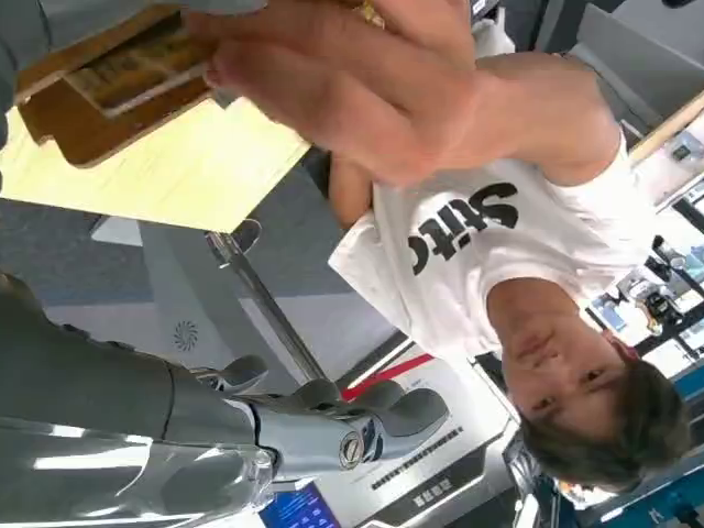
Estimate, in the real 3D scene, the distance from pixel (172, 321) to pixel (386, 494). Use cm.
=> about 682.0cm
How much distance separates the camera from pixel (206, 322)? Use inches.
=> about 53.0in
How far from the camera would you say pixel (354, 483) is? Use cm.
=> about 739.6cm
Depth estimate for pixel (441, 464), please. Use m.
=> about 7.078m
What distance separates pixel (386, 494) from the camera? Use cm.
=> about 723.6cm
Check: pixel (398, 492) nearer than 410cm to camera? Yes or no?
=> no
